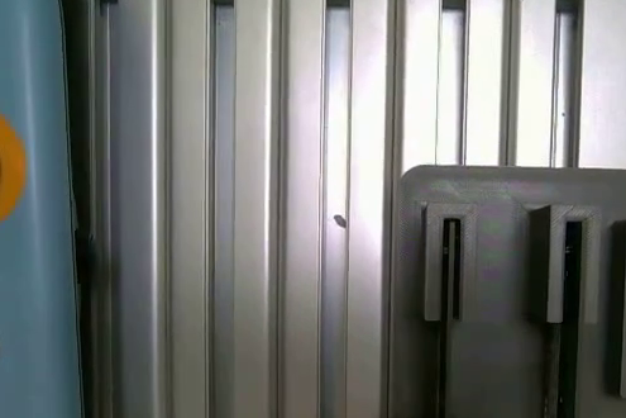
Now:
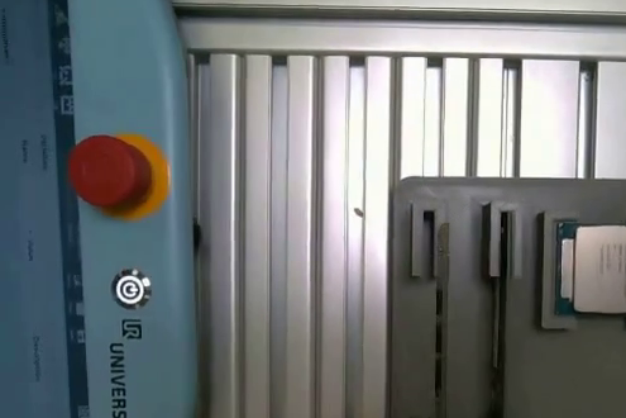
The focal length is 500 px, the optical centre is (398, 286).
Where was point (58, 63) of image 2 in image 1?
out of view
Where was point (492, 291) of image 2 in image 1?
[545, 341]
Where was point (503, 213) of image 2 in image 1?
[571, 224]
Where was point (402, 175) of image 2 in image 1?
[406, 163]
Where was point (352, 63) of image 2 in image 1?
[331, 0]
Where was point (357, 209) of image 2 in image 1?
[338, 216]
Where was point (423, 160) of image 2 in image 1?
[435, 141]
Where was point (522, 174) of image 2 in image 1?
[583, 163]
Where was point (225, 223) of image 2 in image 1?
[140, 235]
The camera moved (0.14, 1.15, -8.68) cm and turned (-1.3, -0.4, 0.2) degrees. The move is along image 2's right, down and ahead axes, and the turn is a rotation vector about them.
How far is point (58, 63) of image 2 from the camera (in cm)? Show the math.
In image 1: out of view, so can't triangulate
Depth ≈ 21.6 cm
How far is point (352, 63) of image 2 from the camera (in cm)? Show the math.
In image 1: (331, 0)
Lens distortion: small
Without the rotation = (331, 0) rotated by (1.3, 0.4, -0.2) degrees = (333, -15)
Parallax in y = -15 - 63 = -78 px
Pixels from centre = -15 - 286 = -301 px
Depth = (focal length · move down - pixels from centre · move ahead) / parallax = (500 · 1.15 - (-301) · (-8.68)) / (-78) = (575 - 2612.68) / (-78) = -2037.68 / (-78) = 26.1 cm
